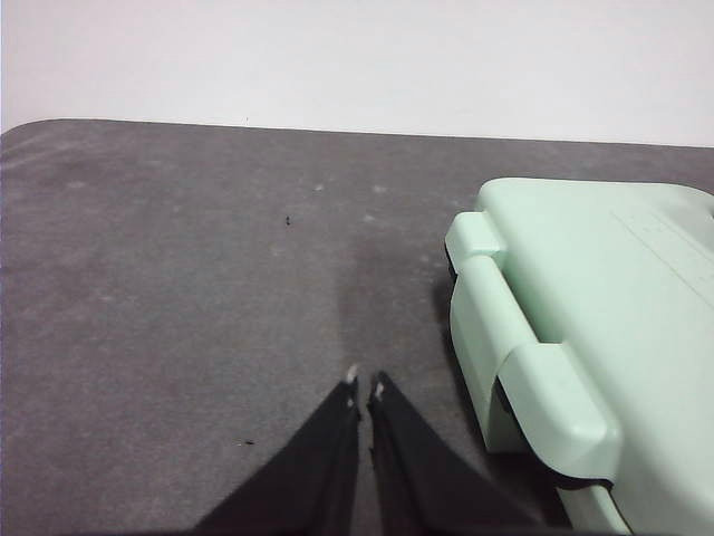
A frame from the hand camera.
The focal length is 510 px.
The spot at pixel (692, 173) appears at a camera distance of 0.65 meters.
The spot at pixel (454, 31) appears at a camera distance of 0.64 meters.
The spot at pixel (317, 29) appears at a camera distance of 0.62 meters.
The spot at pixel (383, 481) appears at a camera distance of 0.10 meters.
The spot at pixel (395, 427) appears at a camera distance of 0.09 meters.
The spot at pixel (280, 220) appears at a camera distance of 0.46 meters.
